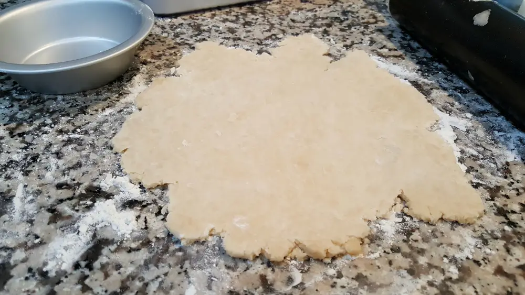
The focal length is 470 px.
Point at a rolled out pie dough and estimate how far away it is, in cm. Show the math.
Pixel: (289, 150)
Edges: (118, 134), (460, 168)
Apparent size = √((460 − 118)² + (168 − 134)²) = 344 px
Physical size ≈ 23.5 cm
Distance from the camera = focal length × physical size ÷ apparent size = 470 × 23.5 ÷ 344 = 32.1 cm
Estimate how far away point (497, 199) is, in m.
0.300
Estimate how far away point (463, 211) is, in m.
0.287
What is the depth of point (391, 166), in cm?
31.1
